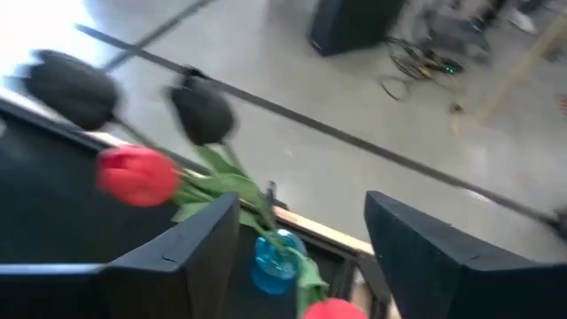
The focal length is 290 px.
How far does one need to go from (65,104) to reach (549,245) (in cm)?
211.5

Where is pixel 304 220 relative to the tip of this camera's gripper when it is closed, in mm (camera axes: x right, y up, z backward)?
(25, -82, -350)

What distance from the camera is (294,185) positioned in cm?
148.7

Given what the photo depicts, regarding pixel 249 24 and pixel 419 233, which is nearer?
pixel 419 233

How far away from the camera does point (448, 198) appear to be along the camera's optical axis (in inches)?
62.82

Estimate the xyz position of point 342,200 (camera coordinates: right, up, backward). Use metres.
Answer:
(0.311, -0.226, -1.481)

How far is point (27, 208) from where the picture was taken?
410 millimetres

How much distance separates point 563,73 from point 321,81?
95.16 inches

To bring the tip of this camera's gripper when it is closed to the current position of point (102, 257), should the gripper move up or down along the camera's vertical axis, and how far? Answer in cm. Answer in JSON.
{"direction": "down", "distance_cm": 11.8}

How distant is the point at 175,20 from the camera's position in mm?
2187

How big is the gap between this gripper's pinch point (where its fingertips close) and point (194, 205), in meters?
0.117

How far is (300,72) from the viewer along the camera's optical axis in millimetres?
2047

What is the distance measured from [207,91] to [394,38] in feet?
9.026

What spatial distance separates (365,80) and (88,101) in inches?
84.88

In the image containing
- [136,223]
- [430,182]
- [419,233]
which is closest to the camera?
[419,233]

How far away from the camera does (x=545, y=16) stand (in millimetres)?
3187

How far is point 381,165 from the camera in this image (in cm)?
166.4

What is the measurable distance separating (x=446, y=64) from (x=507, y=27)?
124.6cm

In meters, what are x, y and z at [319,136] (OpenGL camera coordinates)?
(0.223, 0.117, -1.719)

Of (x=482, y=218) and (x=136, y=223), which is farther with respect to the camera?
(x=482, y=218)

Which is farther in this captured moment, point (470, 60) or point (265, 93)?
point (470, 60)

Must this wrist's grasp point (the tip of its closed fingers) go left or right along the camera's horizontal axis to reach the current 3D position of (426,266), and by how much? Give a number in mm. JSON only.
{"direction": "right", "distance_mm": 25}

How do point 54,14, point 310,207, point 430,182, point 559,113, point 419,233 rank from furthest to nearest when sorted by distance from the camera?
1. point 559,113
2. point 54,14
3. point 430,182
4. point 310,207
5. point 419,233

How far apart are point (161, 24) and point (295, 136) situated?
1.362m

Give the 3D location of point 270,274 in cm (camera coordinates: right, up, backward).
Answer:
(-1.4, -14.4, -35.3)

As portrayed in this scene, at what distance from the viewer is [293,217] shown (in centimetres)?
45.1

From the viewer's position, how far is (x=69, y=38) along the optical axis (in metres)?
1.871
